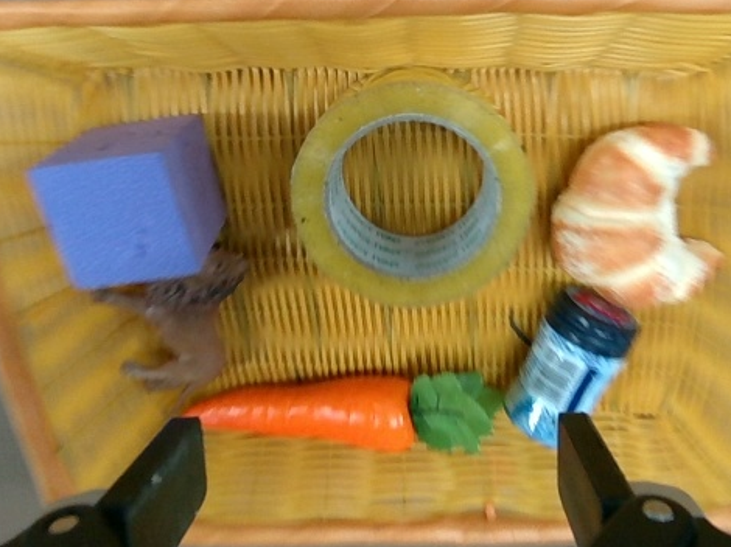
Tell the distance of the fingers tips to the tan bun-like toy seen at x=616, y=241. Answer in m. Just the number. 0.166
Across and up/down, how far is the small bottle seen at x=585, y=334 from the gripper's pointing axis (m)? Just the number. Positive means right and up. +0.097, -0.025
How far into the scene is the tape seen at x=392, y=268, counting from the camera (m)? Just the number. 0.297
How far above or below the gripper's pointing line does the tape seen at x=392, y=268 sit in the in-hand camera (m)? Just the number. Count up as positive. +0.013
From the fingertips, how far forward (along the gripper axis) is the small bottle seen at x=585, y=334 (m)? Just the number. 0.145
